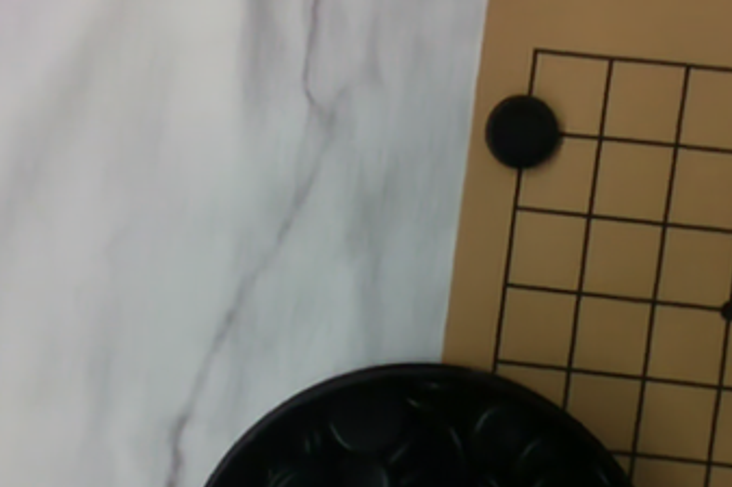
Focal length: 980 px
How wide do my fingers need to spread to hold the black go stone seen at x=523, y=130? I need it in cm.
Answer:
Around 2.2 cm, I'd say.
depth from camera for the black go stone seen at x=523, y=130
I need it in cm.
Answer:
Approximately 29.1 cm.
